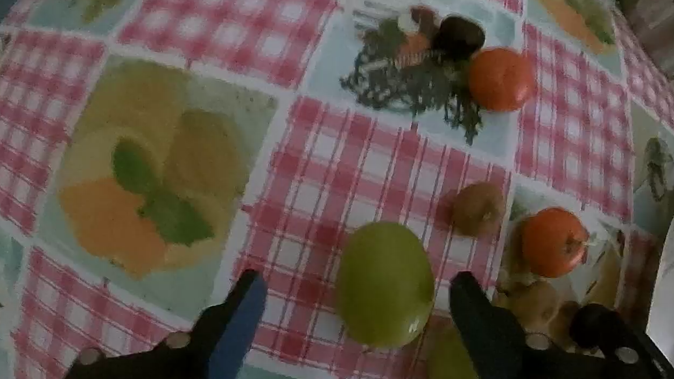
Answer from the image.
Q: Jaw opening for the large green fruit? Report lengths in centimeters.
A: The physical width of the large green fruit comes out to 3.8 cm.
